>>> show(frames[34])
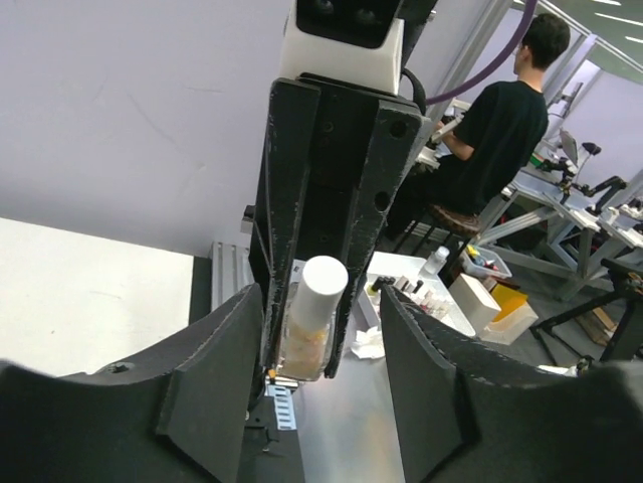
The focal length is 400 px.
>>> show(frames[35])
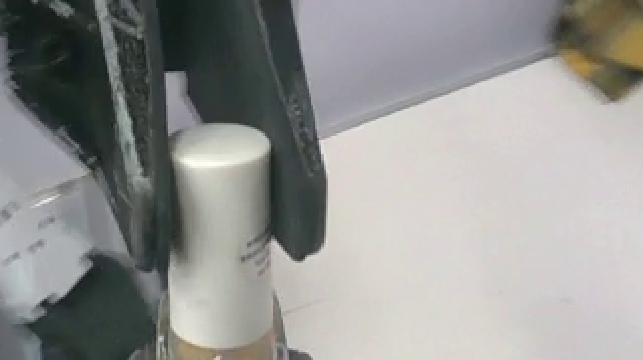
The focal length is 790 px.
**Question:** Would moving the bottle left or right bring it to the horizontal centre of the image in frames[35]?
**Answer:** right

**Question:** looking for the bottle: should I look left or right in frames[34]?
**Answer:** right

